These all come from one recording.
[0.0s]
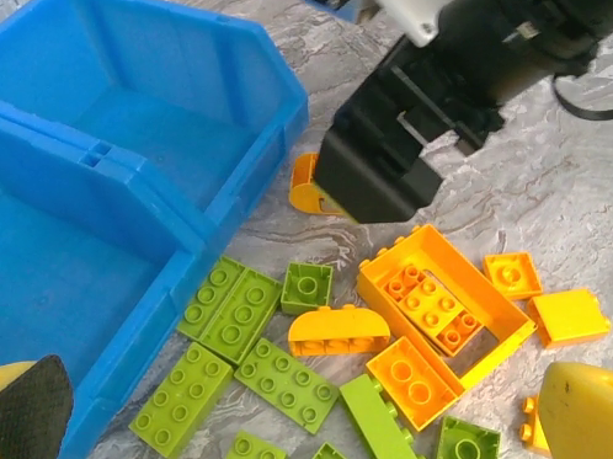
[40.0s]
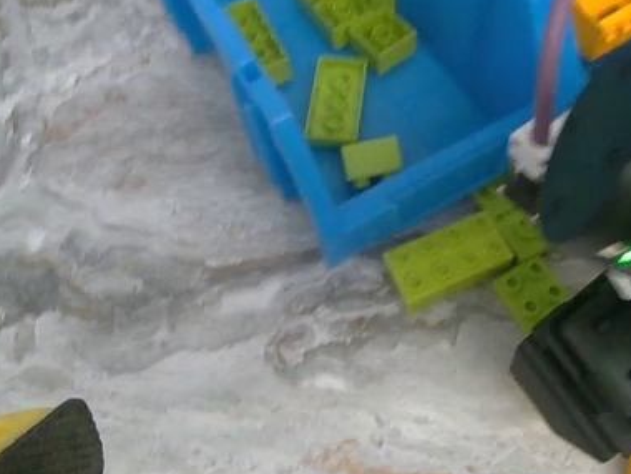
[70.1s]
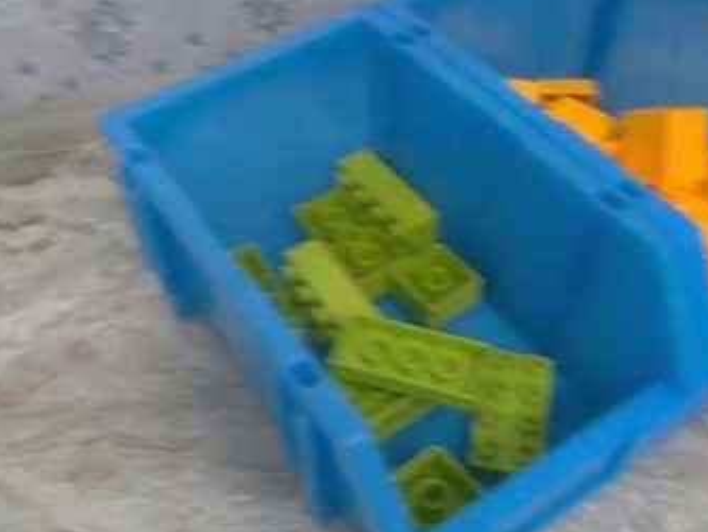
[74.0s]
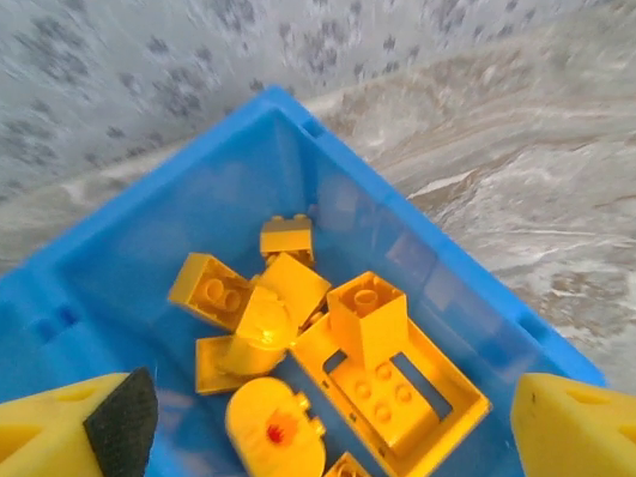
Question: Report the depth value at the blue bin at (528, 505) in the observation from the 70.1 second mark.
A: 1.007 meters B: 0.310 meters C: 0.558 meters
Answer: B

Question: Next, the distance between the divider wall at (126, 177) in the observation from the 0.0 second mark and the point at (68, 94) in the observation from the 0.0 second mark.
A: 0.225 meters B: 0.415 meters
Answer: A

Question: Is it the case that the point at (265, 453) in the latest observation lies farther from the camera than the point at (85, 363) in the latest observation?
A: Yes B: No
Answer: A

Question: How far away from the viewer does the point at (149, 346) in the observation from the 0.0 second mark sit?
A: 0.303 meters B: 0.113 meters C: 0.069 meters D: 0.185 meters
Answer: A

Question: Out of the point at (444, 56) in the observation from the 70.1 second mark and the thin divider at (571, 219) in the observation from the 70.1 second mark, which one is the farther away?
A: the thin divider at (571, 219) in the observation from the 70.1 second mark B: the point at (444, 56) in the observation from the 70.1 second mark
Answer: B

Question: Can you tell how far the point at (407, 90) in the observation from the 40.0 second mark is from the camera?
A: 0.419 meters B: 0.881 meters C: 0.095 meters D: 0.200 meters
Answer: A

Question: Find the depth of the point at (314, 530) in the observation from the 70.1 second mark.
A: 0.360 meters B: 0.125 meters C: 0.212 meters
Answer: A

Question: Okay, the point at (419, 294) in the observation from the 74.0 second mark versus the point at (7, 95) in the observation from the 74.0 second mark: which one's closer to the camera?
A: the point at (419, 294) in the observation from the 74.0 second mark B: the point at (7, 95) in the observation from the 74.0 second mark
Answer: A

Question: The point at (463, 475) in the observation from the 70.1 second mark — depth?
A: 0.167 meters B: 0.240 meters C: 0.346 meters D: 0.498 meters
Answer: C

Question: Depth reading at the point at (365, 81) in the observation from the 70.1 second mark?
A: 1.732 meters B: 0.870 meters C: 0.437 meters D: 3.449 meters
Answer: C

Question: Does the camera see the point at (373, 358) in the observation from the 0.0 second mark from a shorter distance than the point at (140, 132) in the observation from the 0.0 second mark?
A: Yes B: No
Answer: A

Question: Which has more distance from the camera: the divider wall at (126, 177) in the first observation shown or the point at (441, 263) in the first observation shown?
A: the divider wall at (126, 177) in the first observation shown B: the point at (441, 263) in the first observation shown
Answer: B

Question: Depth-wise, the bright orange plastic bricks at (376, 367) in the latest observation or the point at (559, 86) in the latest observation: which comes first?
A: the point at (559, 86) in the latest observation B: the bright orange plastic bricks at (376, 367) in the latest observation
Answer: B

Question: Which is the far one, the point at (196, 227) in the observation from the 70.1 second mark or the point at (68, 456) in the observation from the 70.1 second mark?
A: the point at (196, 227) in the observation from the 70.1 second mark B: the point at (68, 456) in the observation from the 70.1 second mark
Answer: B

